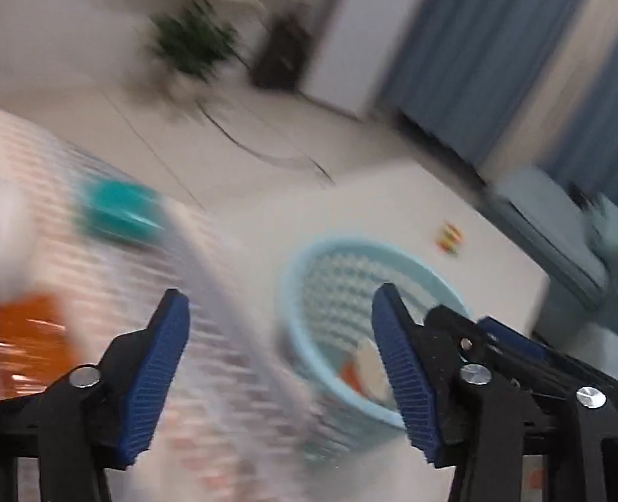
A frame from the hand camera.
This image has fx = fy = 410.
Distance between the teal box at 119,207 and point 33,28 please
66.1 inches
Under 10 inches from the camera, the orange packet at 36,340? Reply YES or NO.
YES
Need depth of point 316,6 from the camera.
92.7 inches
Guess how far point 33,28 is from the lens.
48.6 inches
How far does the teal box at 119,207 lie from the point of view of this shot?
9.4 inches
I'd like the distance from the camera to point 28,259.
8.0 inches
